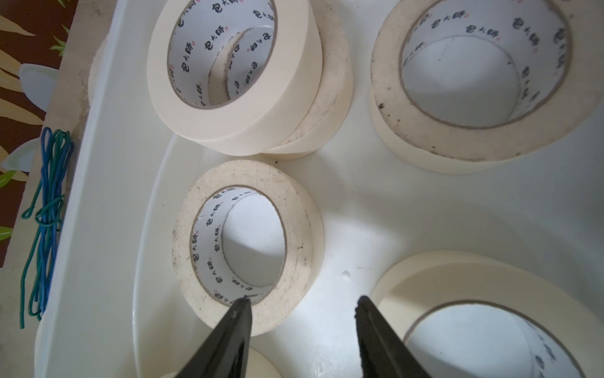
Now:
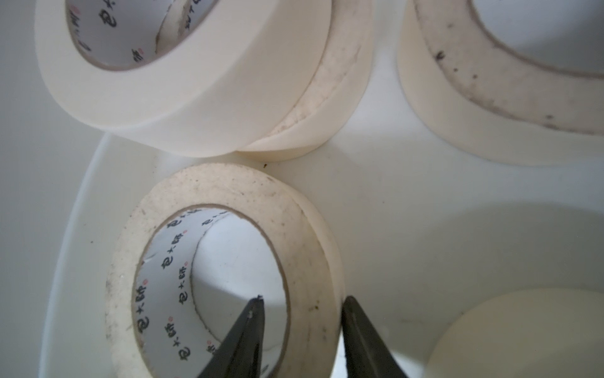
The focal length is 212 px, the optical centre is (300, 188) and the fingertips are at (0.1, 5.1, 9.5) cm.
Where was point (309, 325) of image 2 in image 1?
[297, 257]
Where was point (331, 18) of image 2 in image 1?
[321, 75]
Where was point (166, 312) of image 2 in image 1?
[207, 254]
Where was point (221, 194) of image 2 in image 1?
[248, 179]
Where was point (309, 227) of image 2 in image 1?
[300, 201]
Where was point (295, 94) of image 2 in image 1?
[296, 122]
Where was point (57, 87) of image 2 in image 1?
[163, 113]
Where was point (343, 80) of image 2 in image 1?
[326, 115]
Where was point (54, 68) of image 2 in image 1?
[161, 101]
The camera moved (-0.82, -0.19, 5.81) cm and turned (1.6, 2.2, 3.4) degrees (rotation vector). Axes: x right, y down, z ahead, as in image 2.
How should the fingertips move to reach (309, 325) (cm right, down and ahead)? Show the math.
Same point in image 1: (297, 257)
Lens distortion: small
With the camera's turn undone = (297, 257) rotated by (-1.6, -2.2, -3.4) degrees = (293, 264)
Disparity in y = 264 − 325 = -61 px
Pixels from centre = 264 − 188 = 76 px
Depth = (focal length × move down − pixels from centre × move ahead) / disparity = (212 × (-0.19) − 76 × 5.81) / (-61) = (-40.28 − 441.56) / (-61) = -481.84 / (-61) = 7.9 cm
Right of the camera ≈ 0.3 cm
Down from the camera ≈ 4.8 cm
From the fingertips = (right, down, depth) − fingertips = (0.3, 4.8, 7.9) − (0.1, 5.1, 9.5) = (0.2, -0.3, -1.6) cm
Would the fingertips close on that exact spot? yes
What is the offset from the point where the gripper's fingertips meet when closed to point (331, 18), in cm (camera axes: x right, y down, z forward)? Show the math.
Same point in image 1: (321, 75)
Lens distortion: small
With the camera's turn undone = (321, 75) rotated by (-1.6, -2.2, -3.4) degrees = (306, 82)
Disparity in y = 82 − 18 = 64 px
Pixels from centre = 82 − 188 = -106 px
Depth = (focal length × move down − pixels from centre × move ahead) / disparity = (212 × (-0.19) − (-106) × 5.81) / 64 = (-40.28 − (-615.86)) / 64 = 575.58 / 64 = 9.0 cm
Right of the camera ≈ 1.3 cm
Down from the camera ≈ -6.7 cm
From the fingertips = (right, down, depth) − fingertips = (1.3, -6.7, 9.0) − (0.1, 5.1, 9.5) = (1.2, -11.8, -0.5) cm
Would the fingertips close on that exact spot? no
